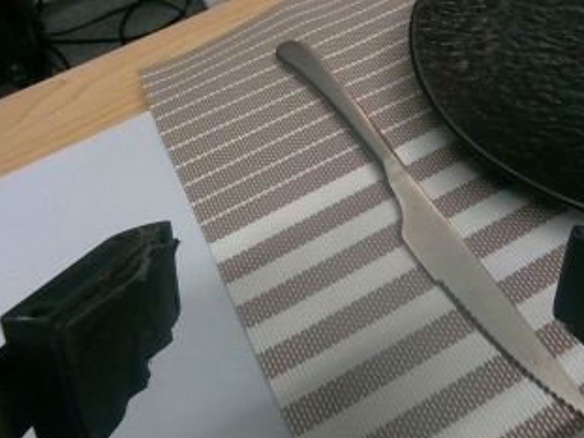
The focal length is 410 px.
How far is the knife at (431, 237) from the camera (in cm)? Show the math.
Physical size ≈ 2.0 cm
Opposite edges: (414, 251), (449, 224)
Size in pixels = √((449 − 414)² + (251 − 224)²) = 44 px
Depth = focal length × physical size / size in pixels = 410 × 2.0 / 44 = 18.6 cm
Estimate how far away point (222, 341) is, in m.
0.17
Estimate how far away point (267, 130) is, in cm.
21.6
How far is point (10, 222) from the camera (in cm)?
20.8
